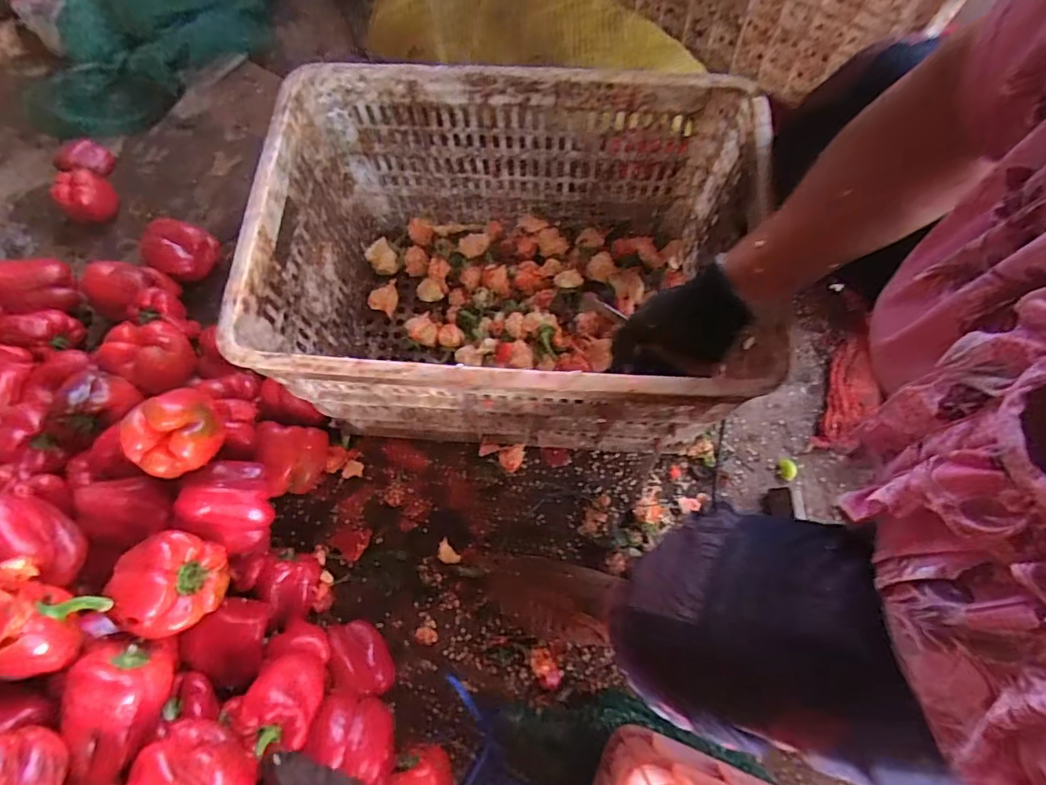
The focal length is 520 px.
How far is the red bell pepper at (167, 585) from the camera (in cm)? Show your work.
Edges: (103, 589), (228, 589)
True size ≈ 12.6 cm
Size in the image = 228 - 103 = 125 px
Distance = focal length * true size / size in the image = 520 * 12.6 / 125 = 52.4 cm
